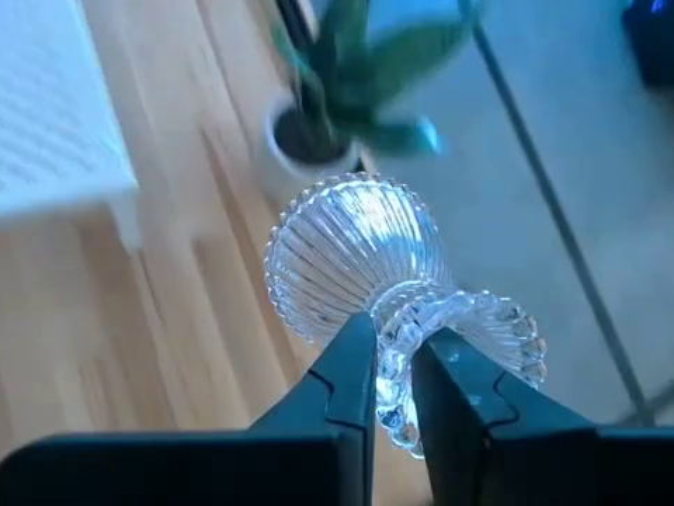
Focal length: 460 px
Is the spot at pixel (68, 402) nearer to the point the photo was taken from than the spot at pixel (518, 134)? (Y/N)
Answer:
Y.
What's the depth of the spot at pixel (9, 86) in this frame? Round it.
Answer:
Roughly 28 cm from the viewpoint.
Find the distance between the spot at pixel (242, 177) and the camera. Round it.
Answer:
I'd estimate 48 cm.
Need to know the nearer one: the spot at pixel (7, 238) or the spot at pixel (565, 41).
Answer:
The spot at pixel (7, 238) is closer.
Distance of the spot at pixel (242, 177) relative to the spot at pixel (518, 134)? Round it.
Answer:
About 170 cm, straight-line.
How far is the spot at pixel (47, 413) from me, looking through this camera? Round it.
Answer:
I'd say 37 cm.
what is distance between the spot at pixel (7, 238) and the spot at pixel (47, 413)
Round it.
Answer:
It's about 15 cm.
